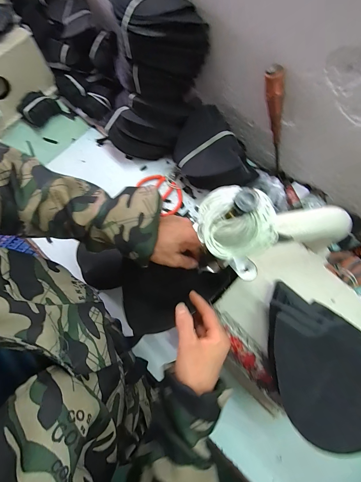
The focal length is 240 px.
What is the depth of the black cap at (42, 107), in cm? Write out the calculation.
Edge pixels: (24, 121), (55, 98)
Physical span across the view: about 10.8 cm
Span in pixels = sqrt((55 - 24)^2 + (121 - 98)^2) = 39 px
Depth = focal length * physical span / span in pixels = 240 * 10.8 / 39 = 66.5 cm
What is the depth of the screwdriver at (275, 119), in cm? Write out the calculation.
Edge pixels: (277, 64), (276, 174)
Physical span across the view: about 22.7 cm
Span in pixels = sqrt((277 - 276)^2 + (174 - 64)^2) = 110 px
Depth = focal length * physical span / span in pixels = 240 * 22.7 / 110 = 49.5 cm
